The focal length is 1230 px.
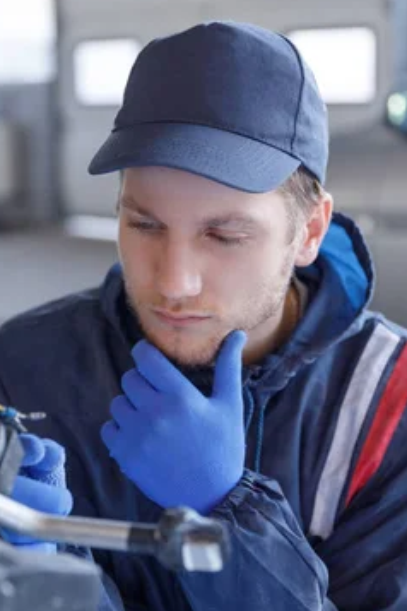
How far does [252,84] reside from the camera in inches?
48.9

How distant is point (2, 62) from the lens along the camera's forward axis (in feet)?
29.1

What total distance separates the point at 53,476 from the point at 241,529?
19 centimetres

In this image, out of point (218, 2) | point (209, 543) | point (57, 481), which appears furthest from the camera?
point (218, 2)

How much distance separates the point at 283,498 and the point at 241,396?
0.55 ft

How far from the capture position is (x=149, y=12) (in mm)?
7559

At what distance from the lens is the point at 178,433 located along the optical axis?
108cm

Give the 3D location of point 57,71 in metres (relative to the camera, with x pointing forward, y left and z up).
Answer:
(8.33, 0.99, 1.58)

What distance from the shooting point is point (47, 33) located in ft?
27.7

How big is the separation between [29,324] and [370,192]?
2.10 meters

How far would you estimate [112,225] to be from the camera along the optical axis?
26.0 feet

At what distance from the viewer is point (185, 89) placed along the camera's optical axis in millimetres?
1241

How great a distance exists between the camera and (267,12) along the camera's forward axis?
690 cm

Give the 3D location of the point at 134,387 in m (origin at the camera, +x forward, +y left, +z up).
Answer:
(1.15, 0.06, -0.08)

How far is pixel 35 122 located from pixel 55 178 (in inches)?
18.6

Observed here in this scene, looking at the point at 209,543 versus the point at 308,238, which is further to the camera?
the point at 308,238

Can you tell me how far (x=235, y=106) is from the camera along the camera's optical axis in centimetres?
124

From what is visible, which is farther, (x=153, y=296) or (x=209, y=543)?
(x=153, y=296)

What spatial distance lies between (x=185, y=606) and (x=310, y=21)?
5663 mm

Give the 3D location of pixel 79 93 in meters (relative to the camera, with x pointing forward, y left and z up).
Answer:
(8.21, 0.82, 1.41)

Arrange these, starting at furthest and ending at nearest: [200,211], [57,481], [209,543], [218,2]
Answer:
1. [218,2]
2. [200,211]
3. [57,481]
4. [209,543]

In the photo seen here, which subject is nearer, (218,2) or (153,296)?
(153,296)

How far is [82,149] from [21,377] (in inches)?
272
